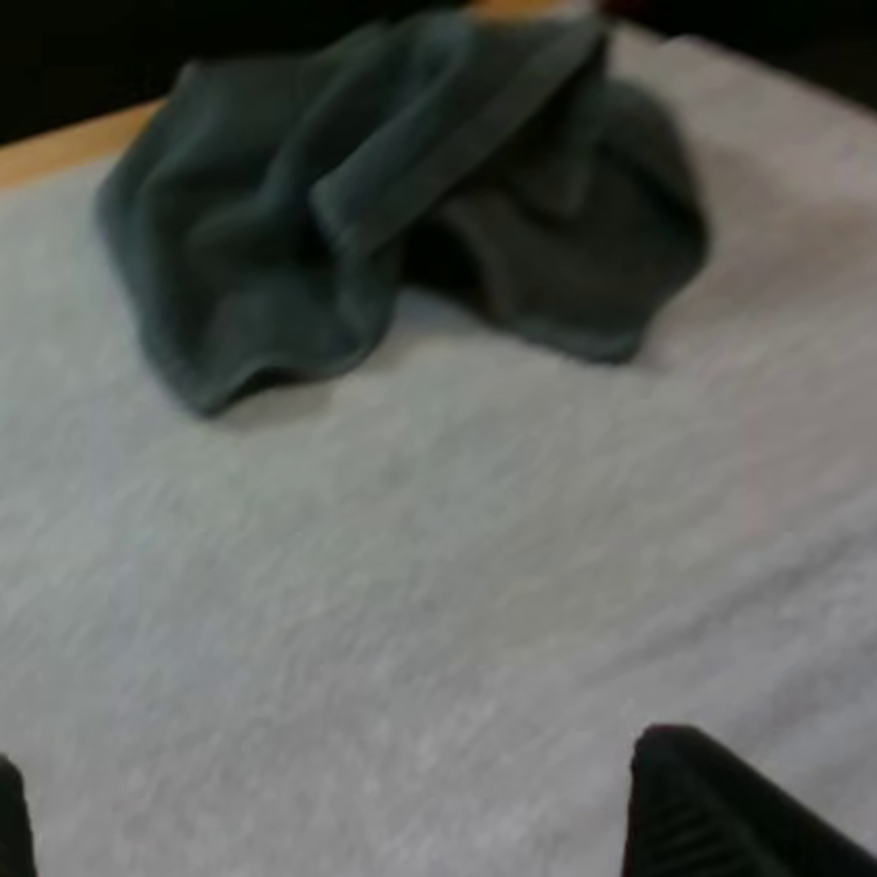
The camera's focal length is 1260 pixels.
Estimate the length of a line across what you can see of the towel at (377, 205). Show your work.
Physical size ≈ 28.3 cm
Opposite edges: (107, 240), (687, 166)
Size in pixels = sqrt((687 - 107)^2 + (240 - 166)^2) = 585 px
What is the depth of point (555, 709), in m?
0.411
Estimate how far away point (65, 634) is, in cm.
44.4
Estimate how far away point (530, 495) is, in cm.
48.7
